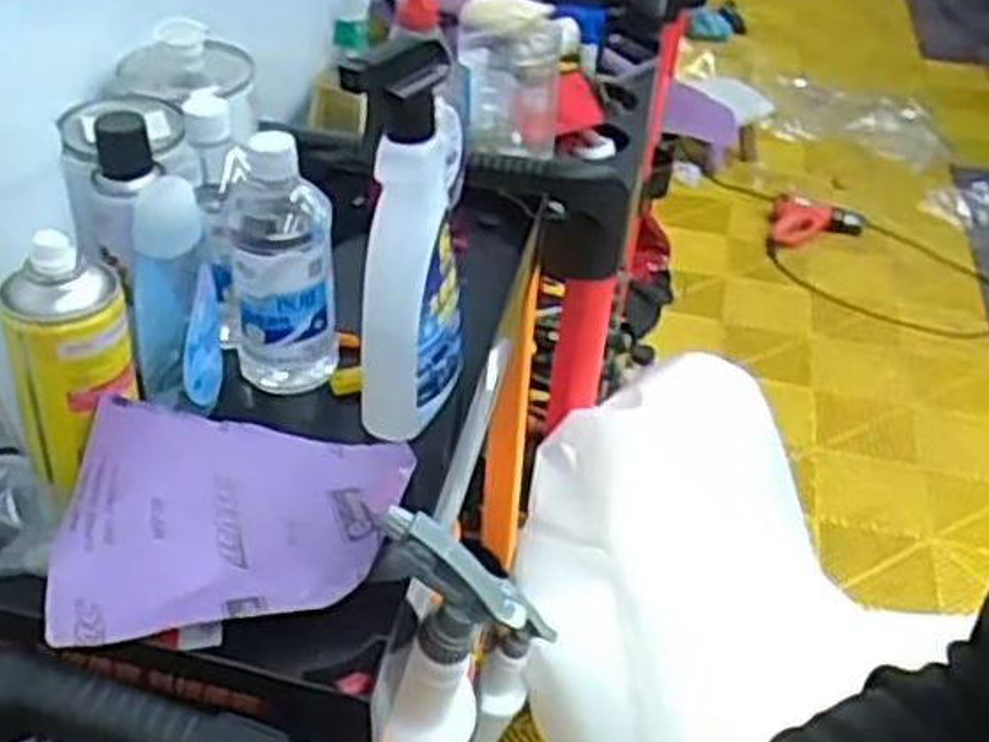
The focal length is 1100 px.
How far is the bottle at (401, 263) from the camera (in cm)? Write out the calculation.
Endpoints: (396, 38), (422, 433)
Physical size ≈ 23.9 cm
Size in pixels = √((422 − 396)² + (433 − 38)²) = 396 px
Depth = focal length × physical size ÷ size in pixels = 1100 × 23.9 ÷ 396 = 66.4 cm
